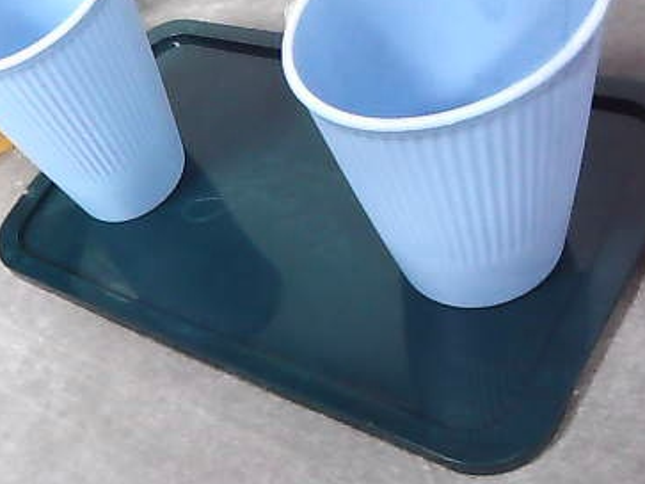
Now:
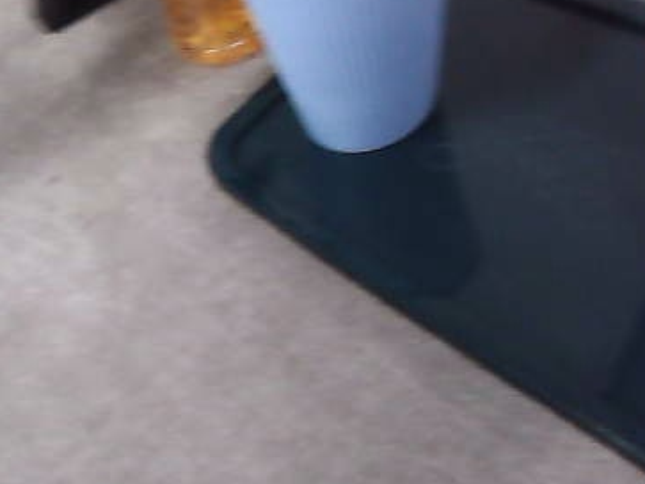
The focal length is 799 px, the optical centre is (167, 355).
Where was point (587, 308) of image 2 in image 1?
[341, 318]
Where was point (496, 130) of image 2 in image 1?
[243, 176]
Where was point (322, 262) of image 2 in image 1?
[118, 325]
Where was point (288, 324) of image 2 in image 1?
[98, 389]
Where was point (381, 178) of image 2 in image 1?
[155, 238]
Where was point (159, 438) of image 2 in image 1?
out of view
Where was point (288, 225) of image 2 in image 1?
[82, 297]
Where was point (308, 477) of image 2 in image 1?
out of view
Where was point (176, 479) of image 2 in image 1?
out of view
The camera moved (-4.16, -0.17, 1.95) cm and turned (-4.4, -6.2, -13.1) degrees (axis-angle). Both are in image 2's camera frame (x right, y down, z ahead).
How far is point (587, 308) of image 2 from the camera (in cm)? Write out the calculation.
Match in image 1: (341, 318)
Lens distortion: small
With the camera's turn undone = (341, 318) rotated by (4.4, 6.2, 13.1) degrees = (446, 307)
Shift in x = 446 − 587 = -141 px
Pixels from centre = 446 − 167 = 279 px
Depth = (focal length × move right − pixels from centre × move ahead) / shift = (799 × (-4.16) − 279 × 1.95) / (-141) = (-3323.84 − 544.05) / (-141) = -3867.89 / (-141) = 27.4 cm
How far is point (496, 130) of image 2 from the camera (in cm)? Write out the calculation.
Match in image 1: (243, 176)
Lens distortion: small
With the camera's turn undone = (243, 176) rotated by (4.4, 6.2, 13.1) degrees = (381, 140)
Shift in x = 381 − 496 = -115 px
Pixels from centre = 381 − 167 = 214 px
Depth = (focal length × move right − pixels from centre × move ahead) / shift = (799 × (-4.16) − 214 × 1.95) / (-115) = (-3323.84 − 417.3) / (-115) = -3741.14 / (-115) = 32.5 cm
